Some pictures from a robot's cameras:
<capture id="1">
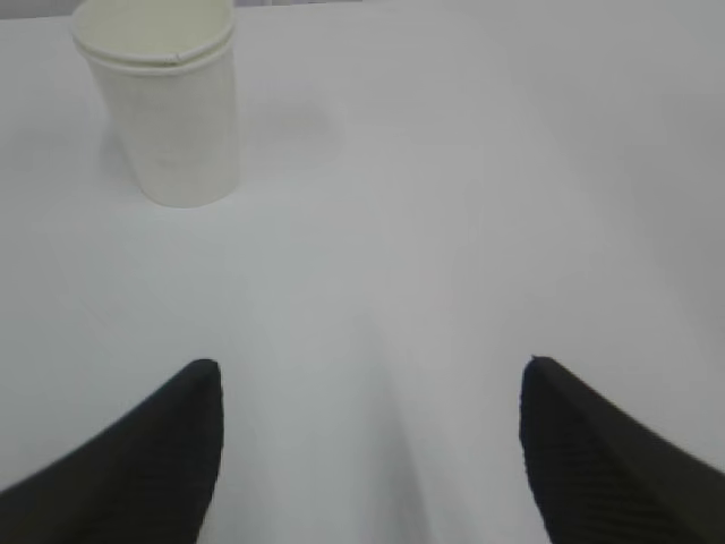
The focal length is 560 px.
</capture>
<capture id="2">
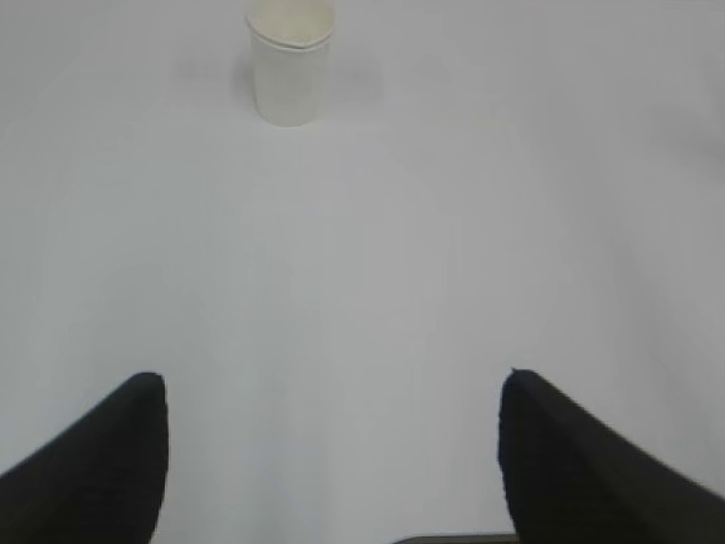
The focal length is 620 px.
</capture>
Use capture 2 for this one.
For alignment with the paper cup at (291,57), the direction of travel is left.
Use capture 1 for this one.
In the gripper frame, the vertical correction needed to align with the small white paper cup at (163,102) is 4.7 cm up.
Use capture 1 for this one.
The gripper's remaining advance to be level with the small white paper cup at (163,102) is 14.3 cm.
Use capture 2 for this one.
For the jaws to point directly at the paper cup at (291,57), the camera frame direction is up.
